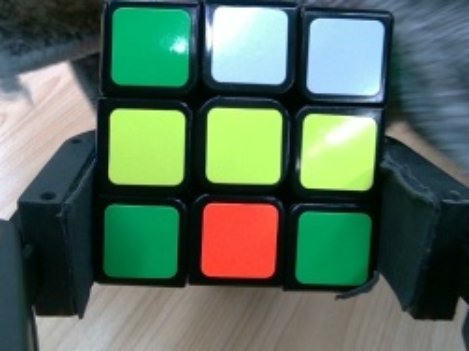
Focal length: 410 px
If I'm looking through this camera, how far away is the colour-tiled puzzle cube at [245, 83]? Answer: Roughly 0.082 metres.
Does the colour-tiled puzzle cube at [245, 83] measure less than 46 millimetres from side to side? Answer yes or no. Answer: no
